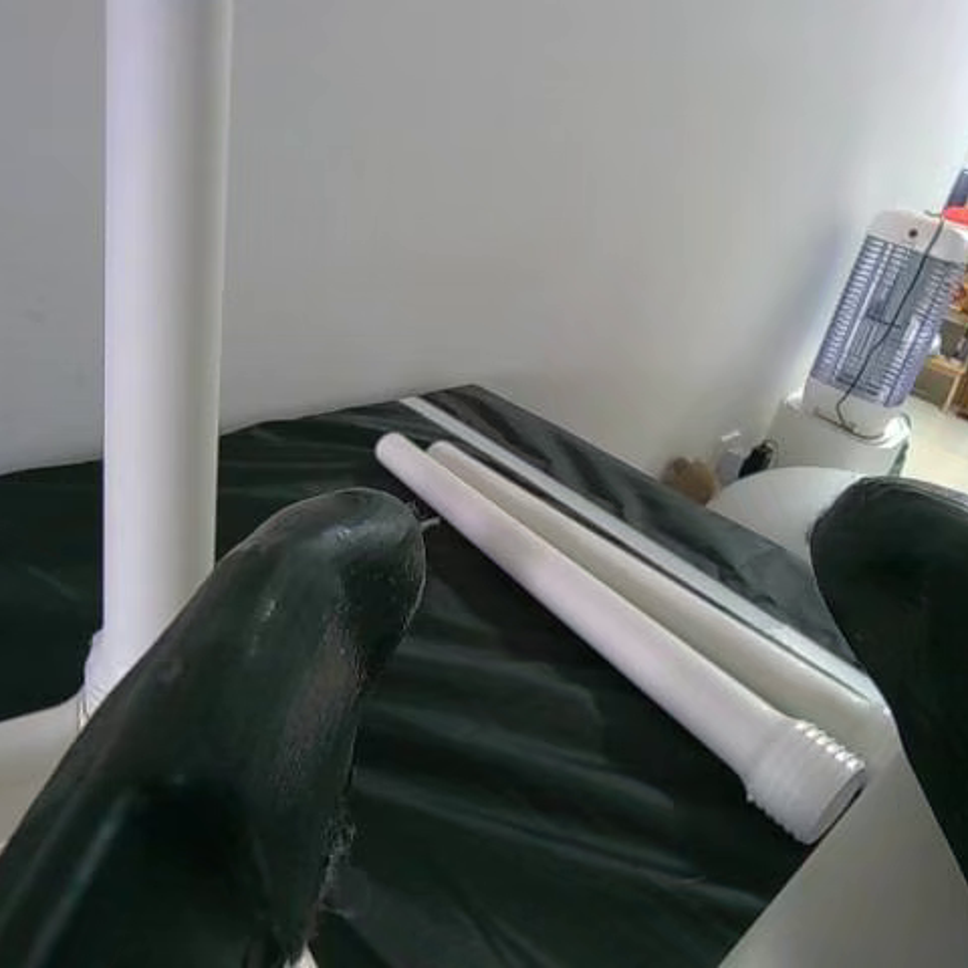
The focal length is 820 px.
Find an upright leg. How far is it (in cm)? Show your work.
Pixel: (164, 303)
Opposite edges: (105, 359), (218, 364)
Size in pixels = sqrt((218 - 105)^2 + (364 - 359)^2) = 113 px
Physical size: about 3.6 cm
Depth = focal length * physical size / size in pixels = 820 * 3.6 / 113 = 26.1 cm
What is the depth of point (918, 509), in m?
0.083
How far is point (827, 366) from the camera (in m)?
1.339
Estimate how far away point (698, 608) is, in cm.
45.1
